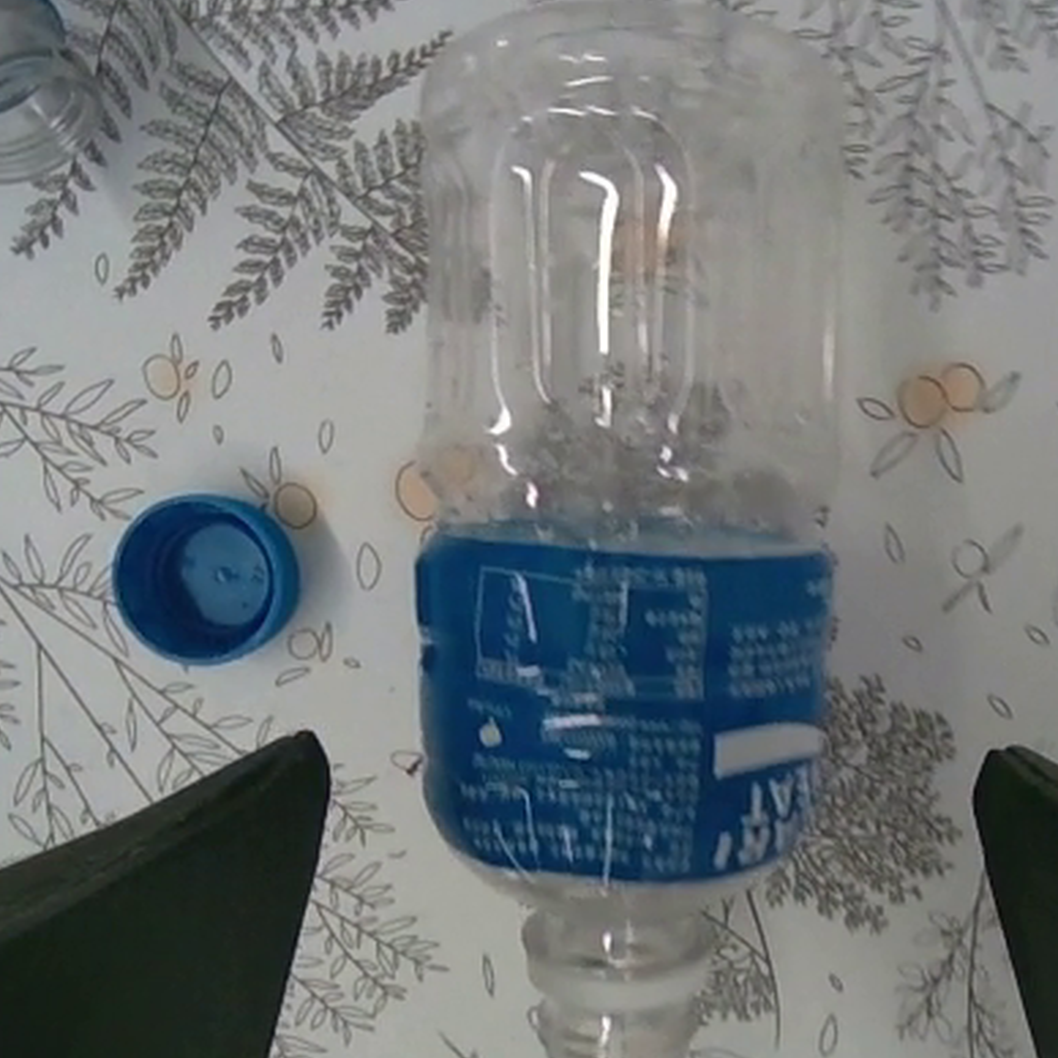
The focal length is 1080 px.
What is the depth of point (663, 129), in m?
0.20
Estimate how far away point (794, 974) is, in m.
0.22
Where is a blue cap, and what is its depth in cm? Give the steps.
Position in the image: (205, 571)
Edge pixels: (113, 579), (298, 579)
Span in the image = 298 - 113 = 185 px
True span ≈ 3.2 cm
Distance from the camera = focal length * true span / span in the image = 1080 * 3.2 / 185 = 18.7 cm
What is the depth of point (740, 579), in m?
0.15
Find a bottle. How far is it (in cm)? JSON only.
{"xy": [631, 443], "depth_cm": 20.3}
